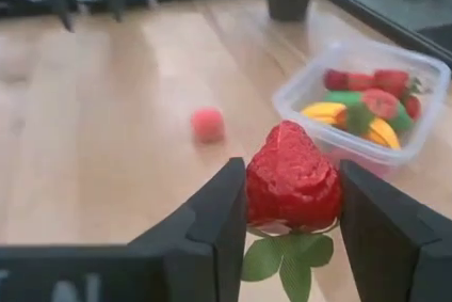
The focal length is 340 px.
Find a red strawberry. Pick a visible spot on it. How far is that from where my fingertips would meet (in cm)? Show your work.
Where the fingertips would meet: at (294, 180), depth ≈ 10.9 cm
Red strawberry: at (389, 79), depth ≈ 34.2 cm
Ahead = object depth − fingertip depth = 34.2 − 10.9 = 23.3 cm
Right of the fingertips ≈ 11.8 cm
Down from the fingertips ≈ -6.1 cm
Straight-line distance = √(ahead² + right² + down²) = √(23.3² + 11.8² + (-6.1)²) = 26.8 cm
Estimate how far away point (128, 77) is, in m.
0.41
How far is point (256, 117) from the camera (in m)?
0.36
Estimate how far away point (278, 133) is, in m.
0.11
